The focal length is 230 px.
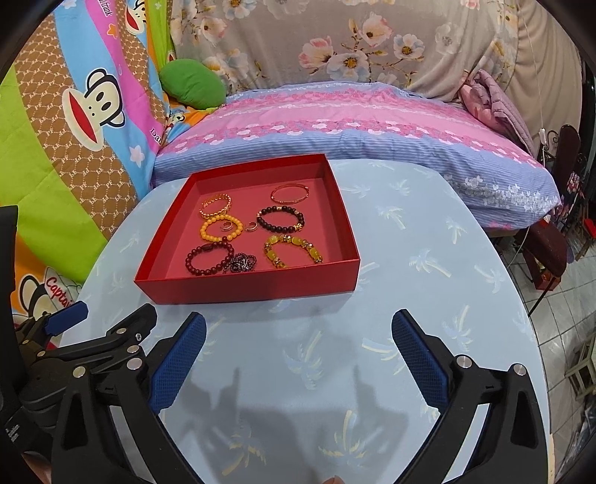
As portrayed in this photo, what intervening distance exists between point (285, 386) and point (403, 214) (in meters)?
0.274

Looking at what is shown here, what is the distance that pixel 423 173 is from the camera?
1.289 feet

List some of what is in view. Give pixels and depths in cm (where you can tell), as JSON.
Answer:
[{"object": "tiled floor", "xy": [570, 317]}, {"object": "shallow red box", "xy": [260, 288], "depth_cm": 22.1}, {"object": "dark red bead bracelet", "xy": [209, 257]}, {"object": "yellow bead bracelet", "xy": [220, 229]}, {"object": "amber bracelet", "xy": [294, 251]}, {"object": "table", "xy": [428, 279], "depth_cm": 23.2}]

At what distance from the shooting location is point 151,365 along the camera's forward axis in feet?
0.204

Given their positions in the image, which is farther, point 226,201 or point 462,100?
point 462,100

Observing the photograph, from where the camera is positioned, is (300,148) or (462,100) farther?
(462,100)

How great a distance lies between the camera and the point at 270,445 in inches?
5.48

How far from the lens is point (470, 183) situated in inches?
16.93

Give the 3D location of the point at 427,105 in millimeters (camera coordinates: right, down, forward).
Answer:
(586, -660, 776)

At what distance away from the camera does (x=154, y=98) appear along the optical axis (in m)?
0.530

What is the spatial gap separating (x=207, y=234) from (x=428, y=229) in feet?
1.045

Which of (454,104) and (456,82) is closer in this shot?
(456,82)

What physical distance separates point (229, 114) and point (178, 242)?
63.3 centimetres

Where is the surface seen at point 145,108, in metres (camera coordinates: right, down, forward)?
(-0.442, -0.410, 0.459)

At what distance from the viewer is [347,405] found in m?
0.159

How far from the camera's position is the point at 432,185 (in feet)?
1.190

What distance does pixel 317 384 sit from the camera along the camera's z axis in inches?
6.93

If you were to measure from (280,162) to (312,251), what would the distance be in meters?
0.186
